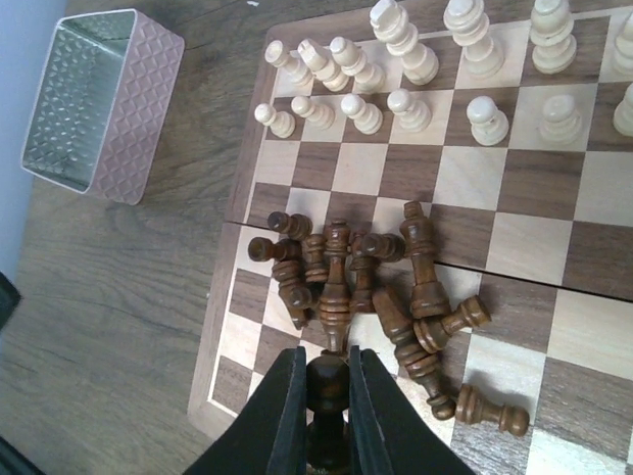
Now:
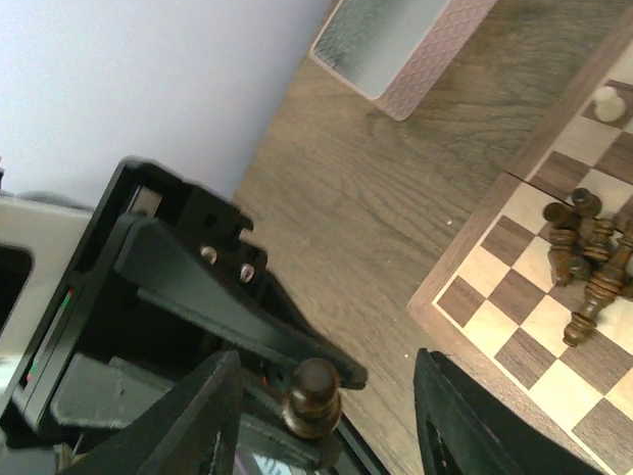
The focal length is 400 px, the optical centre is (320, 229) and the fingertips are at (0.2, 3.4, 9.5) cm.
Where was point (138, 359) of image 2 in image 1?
out of view
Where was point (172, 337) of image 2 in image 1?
out of view
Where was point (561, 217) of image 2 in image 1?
[263, 251]
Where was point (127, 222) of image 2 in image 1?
out of view
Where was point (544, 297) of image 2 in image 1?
[300, 344]
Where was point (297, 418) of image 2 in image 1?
out of view
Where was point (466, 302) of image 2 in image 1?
[237, 384]
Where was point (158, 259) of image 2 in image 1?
out of view
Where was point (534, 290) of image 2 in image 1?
[288, 340]
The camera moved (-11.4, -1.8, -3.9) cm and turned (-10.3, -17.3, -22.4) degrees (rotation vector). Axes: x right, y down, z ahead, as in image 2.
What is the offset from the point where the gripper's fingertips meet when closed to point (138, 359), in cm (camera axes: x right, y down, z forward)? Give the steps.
Same point in image 1: out of view, so can't triangulate
Depth by eye ≈ 12.4 cm
Right of the camera = (x − centre x) × depth / focal length = (138 − 320) × 12.4 / 400 = -5.6 cm
Down from the camera = (y − centre y) × depth / focal length = (359 − 229) × 12.4 / 400 = 4.0 cm
From the fingertips = (right, down, depth) − fingertips = (-5.6, 4.0, 12.4) − (0.2, 3.4, 9.5) = (-5.8, 0.6, 2.9) cm
Would closing now pinch that exact spot? no
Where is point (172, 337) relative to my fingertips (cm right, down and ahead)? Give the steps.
Same point in image 1: out of view, so can't triangulate
Depth by eye ≈ 13.0 cm
Right of the camera = (x − centre x) × depth / focal length = (172 − 320) × 13.0 / 400 = -4.8 cm
Down from the camera = (y − centre y) × depth / focal length = (337 − 229) × 13.0 / 400 = 3.5 cm
From the fingertips = (right, down, depth) − fingertips = (-4.8, 3.5, 13.0) − (0.2, 3.4, 9.5) = (-5.0, 0.1, 3.5) cm
Would closing now pinch that exact spot? no
